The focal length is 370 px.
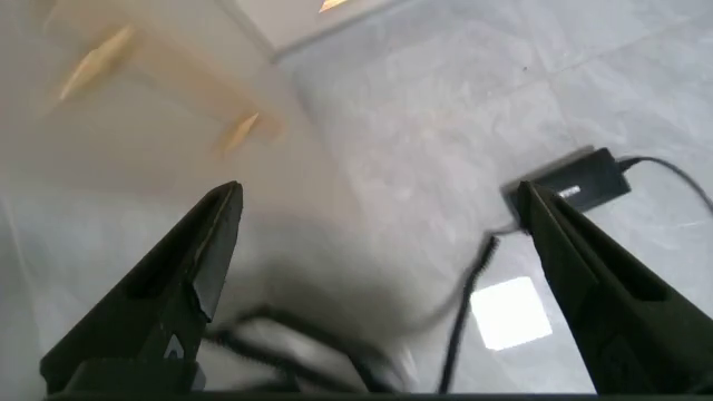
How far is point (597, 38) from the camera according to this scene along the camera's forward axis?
2.389ft

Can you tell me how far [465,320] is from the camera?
747 millimetres

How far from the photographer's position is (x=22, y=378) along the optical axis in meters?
0.874

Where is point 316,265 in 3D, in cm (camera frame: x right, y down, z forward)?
(-8.2, 14.4, 80.6)

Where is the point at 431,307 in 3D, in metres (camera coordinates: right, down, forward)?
(0.164, 0.227, 0.768)

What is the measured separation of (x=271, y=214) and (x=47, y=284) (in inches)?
24.32

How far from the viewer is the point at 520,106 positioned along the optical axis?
29.36 inches

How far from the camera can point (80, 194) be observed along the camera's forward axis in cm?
88.8

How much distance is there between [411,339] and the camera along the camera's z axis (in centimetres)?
77.8

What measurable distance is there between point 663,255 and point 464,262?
0.376 metres

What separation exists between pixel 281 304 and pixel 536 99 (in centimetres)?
70.3

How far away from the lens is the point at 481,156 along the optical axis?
753 millimetres

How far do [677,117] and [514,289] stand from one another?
45.6cm

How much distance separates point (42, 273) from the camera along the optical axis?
908 mm

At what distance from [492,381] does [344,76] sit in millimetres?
716

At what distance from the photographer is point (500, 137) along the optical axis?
0.747 m

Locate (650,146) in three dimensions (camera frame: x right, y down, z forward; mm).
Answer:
(572, -105, 694)

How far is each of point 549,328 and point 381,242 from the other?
1.239 ft
